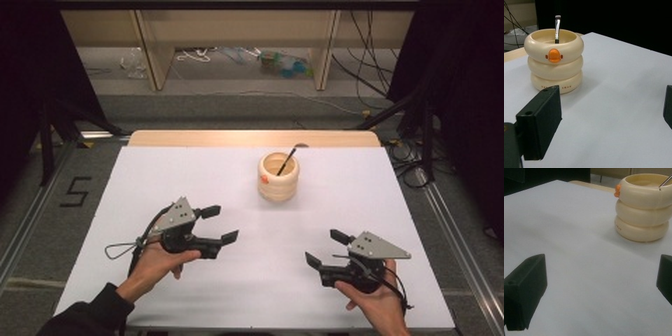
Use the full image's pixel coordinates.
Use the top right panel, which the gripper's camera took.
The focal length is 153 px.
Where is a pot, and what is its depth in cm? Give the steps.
Position in the image: (554, 65)
Opposite edges: (528, 61), (582, 61)
Size in the image = 582 - 528 = 54 px
Actual size: about 9.6 cm
Distance from the camera = focal length * actual size / size in the image = 153 * 9.6 / 54 = 27.2 cm
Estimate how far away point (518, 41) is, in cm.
215.6
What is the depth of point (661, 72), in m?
0.41
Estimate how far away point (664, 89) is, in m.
0.35
